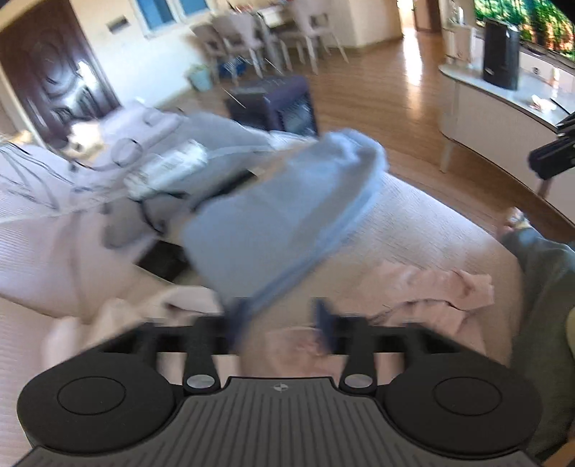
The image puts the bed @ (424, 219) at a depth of 37.6 cm.
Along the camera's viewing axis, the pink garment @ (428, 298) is 30.4 cm out.
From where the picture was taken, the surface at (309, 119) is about 100.8 cm away.
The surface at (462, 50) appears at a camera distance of 61.2 cm.
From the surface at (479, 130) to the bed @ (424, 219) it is 61.2 cm.
